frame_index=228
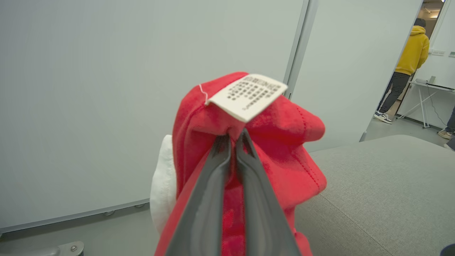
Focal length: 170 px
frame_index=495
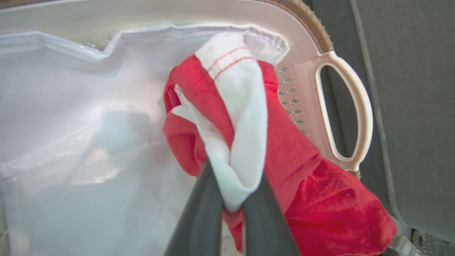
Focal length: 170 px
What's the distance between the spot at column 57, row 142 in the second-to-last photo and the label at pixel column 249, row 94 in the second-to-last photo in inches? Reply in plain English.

About 22.7 inches apart.

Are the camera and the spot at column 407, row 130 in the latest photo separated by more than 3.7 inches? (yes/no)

yes

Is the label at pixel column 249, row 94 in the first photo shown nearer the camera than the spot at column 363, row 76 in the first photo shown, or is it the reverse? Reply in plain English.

It looks like the label at pixel column 249, row 94 in the first photo shown is nearer.

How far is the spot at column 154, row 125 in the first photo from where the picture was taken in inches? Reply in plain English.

21.1 inches, roughly.

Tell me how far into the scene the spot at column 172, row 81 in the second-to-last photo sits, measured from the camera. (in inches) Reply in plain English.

About 20.0 inches.

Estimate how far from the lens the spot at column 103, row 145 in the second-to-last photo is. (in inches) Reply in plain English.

19.2 inches from the camera.

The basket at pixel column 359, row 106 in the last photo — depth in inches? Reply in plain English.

About 5.9 inches.

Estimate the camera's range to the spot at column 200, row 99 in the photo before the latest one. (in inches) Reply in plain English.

It's roughly 3.5 inches from the lens.

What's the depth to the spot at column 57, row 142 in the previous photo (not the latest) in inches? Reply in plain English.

Looks like 16.9 inches.

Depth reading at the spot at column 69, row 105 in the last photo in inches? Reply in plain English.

It's about 5.2 inches away.

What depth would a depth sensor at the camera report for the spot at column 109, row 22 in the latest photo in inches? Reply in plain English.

It's roughly 4.2 inches from the lens.

